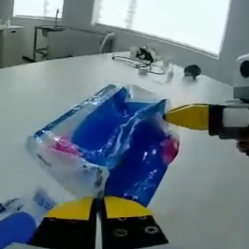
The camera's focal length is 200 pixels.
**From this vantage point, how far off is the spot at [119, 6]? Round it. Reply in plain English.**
The camera sees the spot at [119, 6] at a depth of 2.2 m.

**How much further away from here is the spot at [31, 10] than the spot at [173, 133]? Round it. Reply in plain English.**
The spot at [31, 10] is more remote from the camera than the spot at [173, 133] by 2.8 m.

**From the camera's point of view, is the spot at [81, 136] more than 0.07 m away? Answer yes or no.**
Yes.

